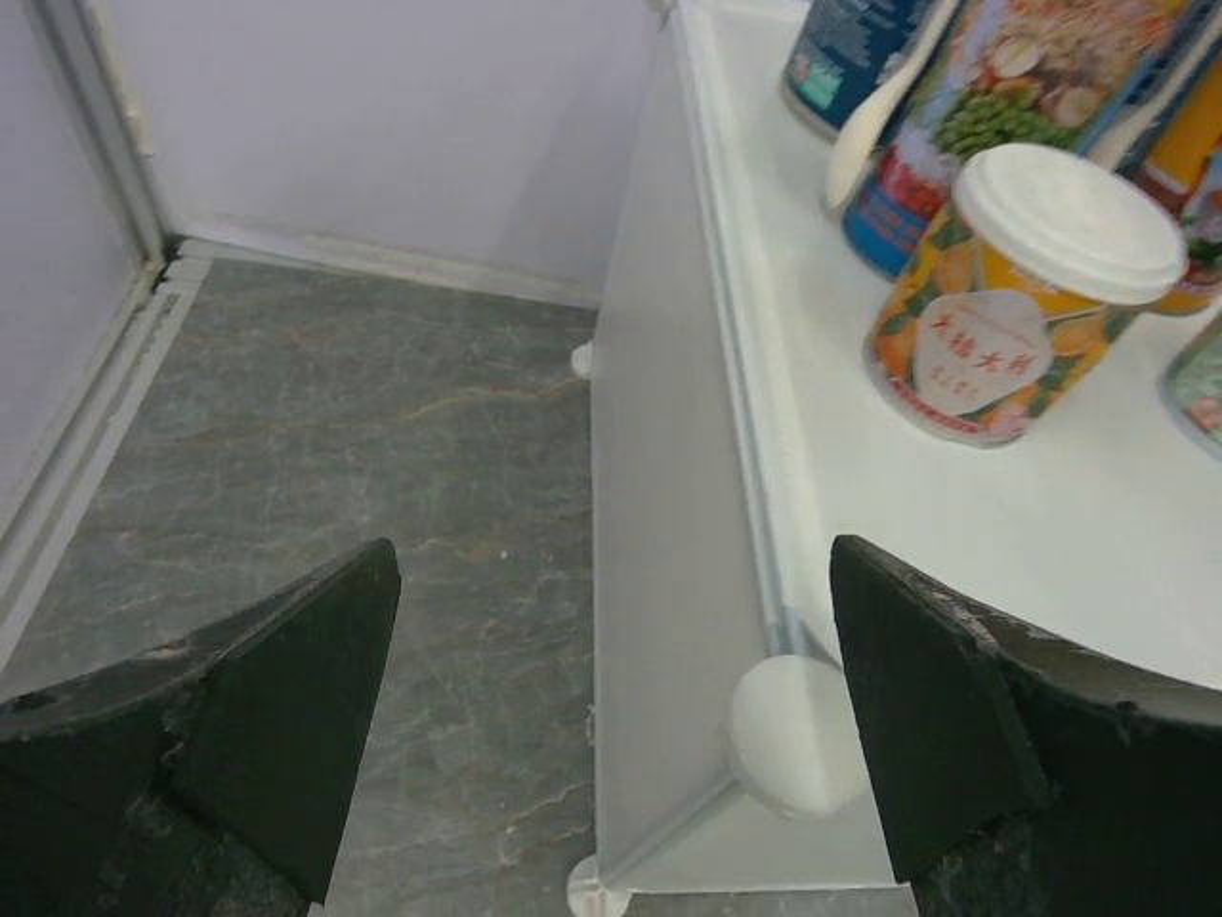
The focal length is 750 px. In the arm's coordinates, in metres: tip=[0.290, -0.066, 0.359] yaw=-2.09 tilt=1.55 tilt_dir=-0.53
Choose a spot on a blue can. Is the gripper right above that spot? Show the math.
Blue can: at (850, 46)
Where the gripper would land: (499, 867)
Error right in the picture ≈ 0.106 m
Error up in the picture ≈ 0.261 m
Picture right, in the arm's axes = (cos(yaw), sin(yaw)) = (cos(-2.09), sin(-2.09)) = (-0.496, -0.868)
Picture up, in the arm's axes = (-sin(yaw), cos(yaw)) = (0.868, -0.496)
Move = error right * picture right + error up * picture up = 0.106 * (-0.496, -0.868) + 0.261 * (0.868, -0.496) = (0.174, -0.221) m
New position = tip + move = (0.290, -0.066) + (0.174, -0.221) = (0.464, -0.287) m
Distance to move = sqrt(0.174^2 + (-0.221)^2) = 0.281 m
Lined up (within 0.02 m)? 0.281 >= 0.02, so no
